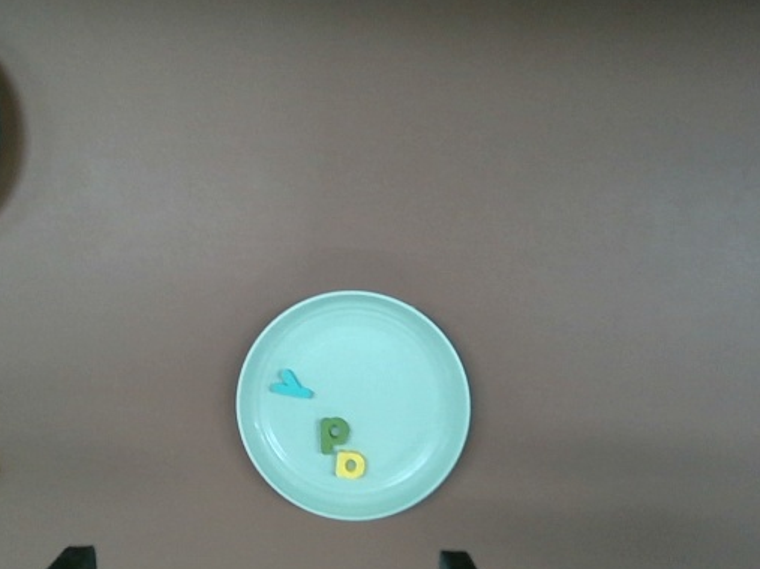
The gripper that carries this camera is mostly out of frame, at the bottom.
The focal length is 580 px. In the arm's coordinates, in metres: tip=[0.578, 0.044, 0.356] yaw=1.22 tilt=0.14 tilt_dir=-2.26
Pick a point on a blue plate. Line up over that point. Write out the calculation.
Blue plate: at (356, 394)
Where the gripper would land: (346, 391)
Gap right in the picture ≈ 0.008 m
Gap up in the picture ≈ -0.002 m
Picture right, in the arm's axes = (cos(yaw), sin(yaw)) = (cos(1.22), sin(1.22)) = (0.344, 0.939)
Picture up, in the arm's axes = (-sin(yaw), cos(yaw)) = (-0.939, 0.344)
Move = gap right × picture right + gap up × picture up = 0.008 × (0.344, 0.939) + (-0.002) × (-0.939, 0.344) = (0.005, 0.007) m
Goal = tip + move = (0.578, 0.044) + (0.005, 0.007) = (0.583, 0.051) m
Length of the move = √(0.005² + 0.007²) = 0.009 m
Lined up to begin with (within 0.02 m)? 0.009 < 0.02, so yes
